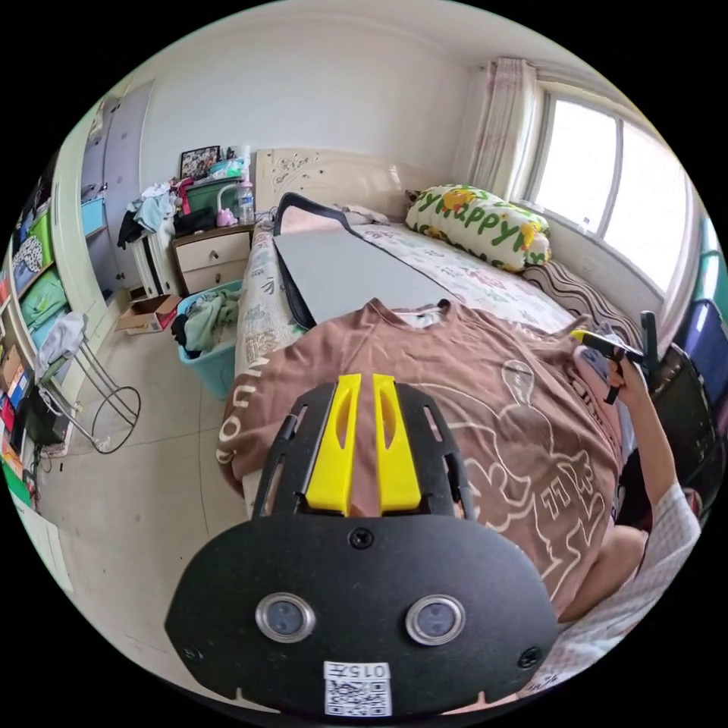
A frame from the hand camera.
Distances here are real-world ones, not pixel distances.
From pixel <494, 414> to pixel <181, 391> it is 119.5cm.
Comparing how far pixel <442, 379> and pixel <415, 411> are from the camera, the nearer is pixel <415, 411>.
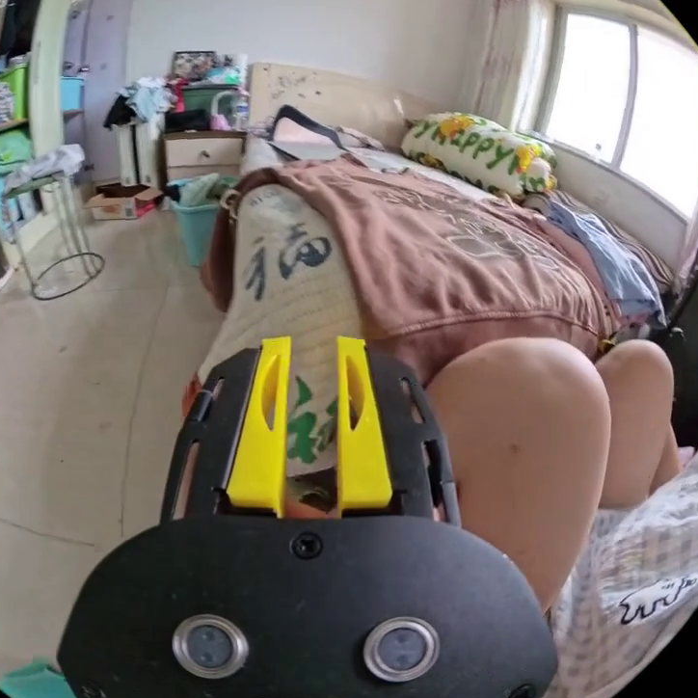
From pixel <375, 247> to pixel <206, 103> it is 209.0cm.
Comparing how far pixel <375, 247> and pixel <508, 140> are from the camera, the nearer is pixel <375, 247>.
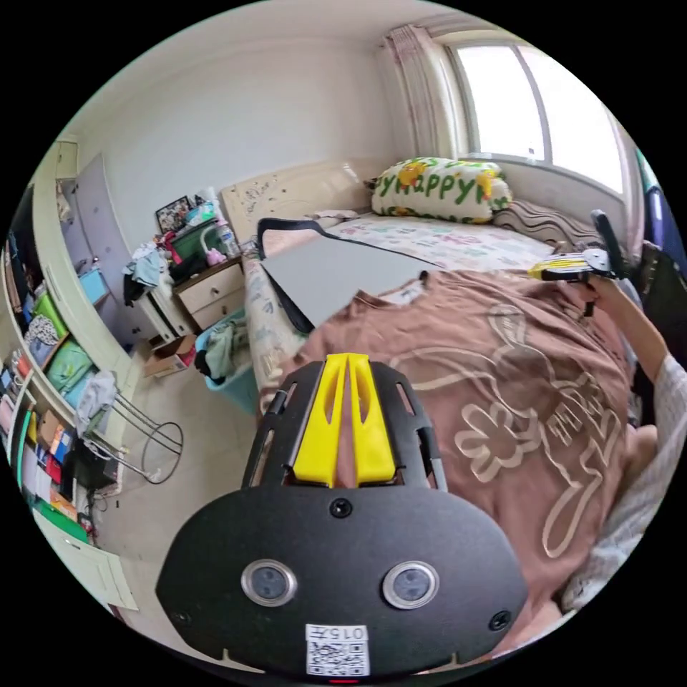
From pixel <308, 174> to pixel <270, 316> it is 185.9cm.
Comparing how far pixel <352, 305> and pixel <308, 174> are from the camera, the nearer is pixel <352, 305>.
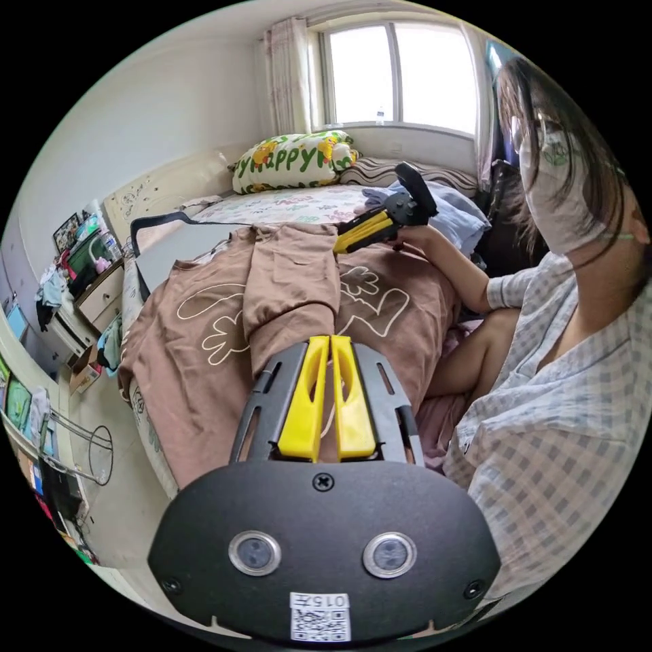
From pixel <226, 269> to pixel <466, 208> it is 96.1cm.
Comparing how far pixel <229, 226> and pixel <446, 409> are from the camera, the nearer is pixel <446, 409>.
